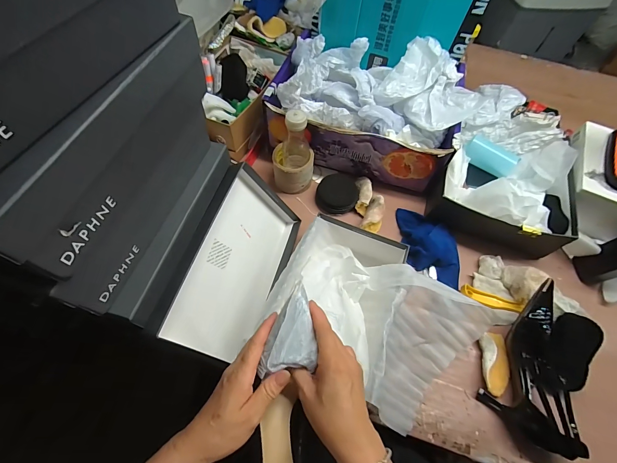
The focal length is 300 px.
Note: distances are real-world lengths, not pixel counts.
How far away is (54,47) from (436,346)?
1.941ft

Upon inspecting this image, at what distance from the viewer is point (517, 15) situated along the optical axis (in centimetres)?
172.9

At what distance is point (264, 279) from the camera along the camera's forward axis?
578mm

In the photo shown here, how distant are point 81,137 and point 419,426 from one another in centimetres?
57.8

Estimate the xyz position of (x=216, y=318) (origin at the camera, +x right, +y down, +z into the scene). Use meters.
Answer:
(-0.148, 0.140, 0.478)

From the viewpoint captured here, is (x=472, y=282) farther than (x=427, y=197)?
No

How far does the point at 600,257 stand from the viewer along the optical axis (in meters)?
0.571

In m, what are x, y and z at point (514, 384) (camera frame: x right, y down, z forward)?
(0.342, 0.255, 0.494)

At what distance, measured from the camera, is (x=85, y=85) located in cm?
25.2

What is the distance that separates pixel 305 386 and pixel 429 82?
593 mm

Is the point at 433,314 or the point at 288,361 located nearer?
the point at 288,361

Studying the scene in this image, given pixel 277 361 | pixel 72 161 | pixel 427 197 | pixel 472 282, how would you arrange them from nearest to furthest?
pixel 72 161 < pixel 277 361 < pixel 472 282 < pixel 427 197

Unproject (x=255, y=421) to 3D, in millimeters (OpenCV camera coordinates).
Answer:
(-53, 192, 301)

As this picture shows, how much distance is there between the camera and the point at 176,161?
1.302ft

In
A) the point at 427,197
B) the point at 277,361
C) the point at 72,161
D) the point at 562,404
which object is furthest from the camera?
the point at 427,197

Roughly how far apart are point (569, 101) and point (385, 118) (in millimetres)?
745

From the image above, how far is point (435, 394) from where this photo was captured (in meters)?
0.494

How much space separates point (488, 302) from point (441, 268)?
0.341ft

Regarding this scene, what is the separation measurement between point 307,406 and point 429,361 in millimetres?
278

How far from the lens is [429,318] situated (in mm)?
497

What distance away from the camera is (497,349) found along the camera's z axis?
514 mm

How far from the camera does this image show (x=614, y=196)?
0.572 metres
